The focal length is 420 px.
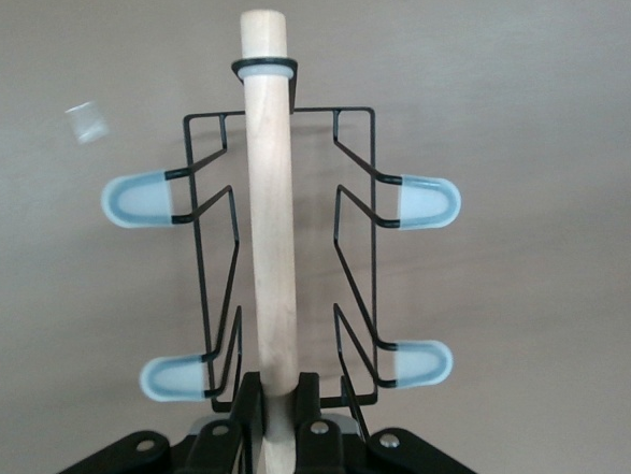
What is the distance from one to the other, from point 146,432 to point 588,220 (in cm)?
39.6

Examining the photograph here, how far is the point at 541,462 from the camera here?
427 millimetres

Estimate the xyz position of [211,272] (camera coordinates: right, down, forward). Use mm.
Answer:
(-95, 32, 379)

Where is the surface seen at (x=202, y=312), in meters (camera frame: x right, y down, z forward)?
(-0.106, 0.070, 0.387)

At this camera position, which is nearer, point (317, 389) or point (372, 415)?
point (317, 389)

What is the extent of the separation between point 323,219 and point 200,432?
0.873 feet

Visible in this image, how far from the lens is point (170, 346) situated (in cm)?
39.5

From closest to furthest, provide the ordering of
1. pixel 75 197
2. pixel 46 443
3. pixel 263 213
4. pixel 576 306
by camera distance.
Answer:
pixel 263 213 < pixel 75 197 < pixel 576 306 < pixel 46 443

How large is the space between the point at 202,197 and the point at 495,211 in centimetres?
25.8

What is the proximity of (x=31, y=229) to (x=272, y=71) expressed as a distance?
35.0cm

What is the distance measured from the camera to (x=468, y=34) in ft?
1.111

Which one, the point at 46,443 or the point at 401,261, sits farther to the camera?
the point at 46,443

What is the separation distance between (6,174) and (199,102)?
0.183 m

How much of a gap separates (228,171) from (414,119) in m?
0.164

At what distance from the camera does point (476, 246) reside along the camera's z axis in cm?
37.7

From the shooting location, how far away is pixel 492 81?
347 millimetres

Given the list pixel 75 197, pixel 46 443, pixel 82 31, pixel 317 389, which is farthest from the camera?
pixel 46 443

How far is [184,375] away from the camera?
16.1 centimetres

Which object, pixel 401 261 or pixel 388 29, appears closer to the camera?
pixel 388 29

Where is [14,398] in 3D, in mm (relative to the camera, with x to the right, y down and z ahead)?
(-300, 161, 405)

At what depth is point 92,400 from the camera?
0.407m

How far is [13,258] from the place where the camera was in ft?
1.228

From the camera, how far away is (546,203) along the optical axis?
36.9cm
